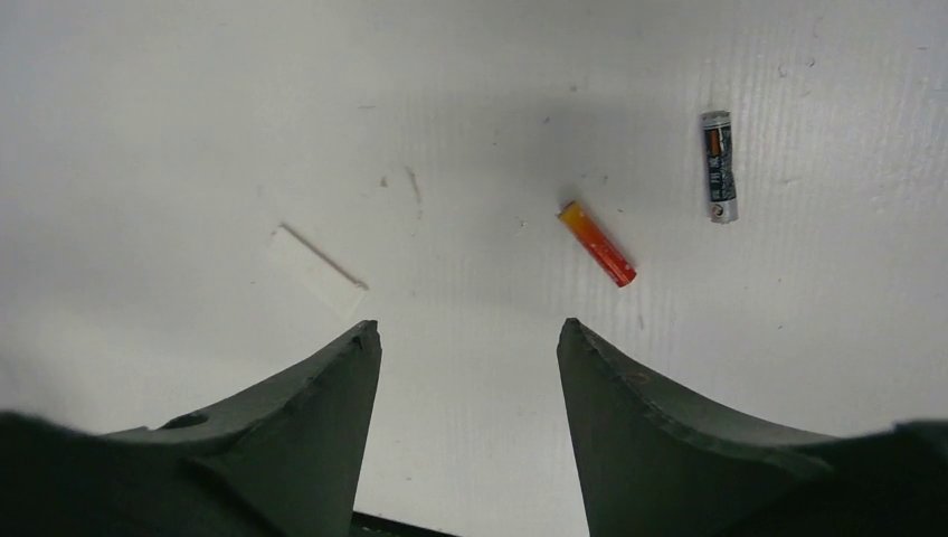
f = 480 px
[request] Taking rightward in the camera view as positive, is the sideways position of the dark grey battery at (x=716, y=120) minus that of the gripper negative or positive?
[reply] positive
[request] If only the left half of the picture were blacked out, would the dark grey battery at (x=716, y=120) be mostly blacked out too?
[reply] no
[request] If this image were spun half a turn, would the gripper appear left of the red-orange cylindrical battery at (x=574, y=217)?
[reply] no
